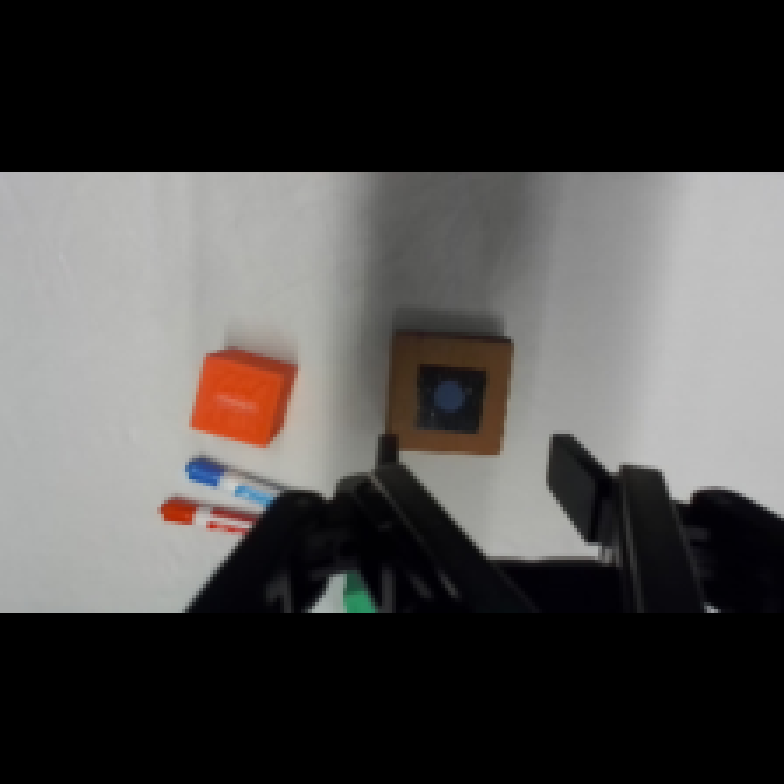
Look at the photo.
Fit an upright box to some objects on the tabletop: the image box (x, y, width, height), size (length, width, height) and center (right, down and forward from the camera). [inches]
1. orange box: [192, 350, 106, 98]; [2.4, 2.4, 2.0]; [-4.2, 0.0, 12.8] in

